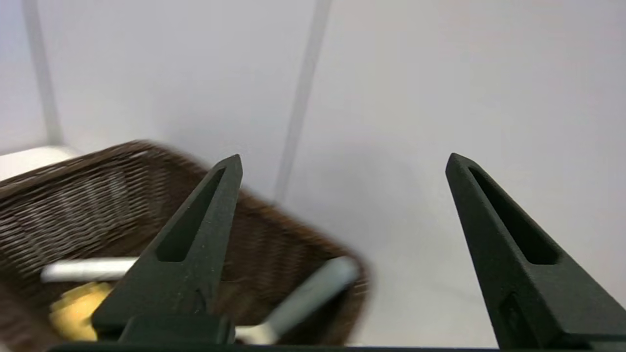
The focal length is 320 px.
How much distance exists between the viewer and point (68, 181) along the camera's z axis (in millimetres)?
320

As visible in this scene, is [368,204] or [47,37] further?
[47,37]

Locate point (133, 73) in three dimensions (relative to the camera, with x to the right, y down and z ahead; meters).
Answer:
(-0.223, -0.130, 0.387)

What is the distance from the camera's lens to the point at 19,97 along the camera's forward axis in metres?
0.464

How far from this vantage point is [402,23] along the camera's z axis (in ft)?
0.799

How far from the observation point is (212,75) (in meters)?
0.337

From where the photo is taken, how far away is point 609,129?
0.677 ft

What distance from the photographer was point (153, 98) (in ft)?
1.262

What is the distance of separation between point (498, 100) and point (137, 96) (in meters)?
0.395

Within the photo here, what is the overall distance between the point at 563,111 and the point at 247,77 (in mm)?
265

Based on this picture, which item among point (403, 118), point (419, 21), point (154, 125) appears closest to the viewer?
point (419, 21)

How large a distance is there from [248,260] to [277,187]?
0.088m

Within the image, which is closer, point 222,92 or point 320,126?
point 320,126

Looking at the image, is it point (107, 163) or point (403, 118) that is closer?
point (403, 118)

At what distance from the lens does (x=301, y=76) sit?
294 mm

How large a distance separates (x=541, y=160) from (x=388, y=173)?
4.48 inches

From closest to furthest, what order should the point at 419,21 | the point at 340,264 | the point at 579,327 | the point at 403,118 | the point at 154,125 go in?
1. the point at 579,327
2. the point at 419,21
3. the point at 403,118
4. the point at 340,264
5. the point at 154,125

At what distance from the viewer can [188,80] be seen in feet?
1.158

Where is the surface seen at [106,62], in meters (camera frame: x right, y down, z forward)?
(-0.267, -0.150, 0.403)

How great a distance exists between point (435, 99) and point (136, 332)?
0.805ft

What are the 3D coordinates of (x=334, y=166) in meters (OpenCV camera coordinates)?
(0.018, -0.013, 0.307)

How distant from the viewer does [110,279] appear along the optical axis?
0.324 meters

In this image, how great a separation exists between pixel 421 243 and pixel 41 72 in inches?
22.62
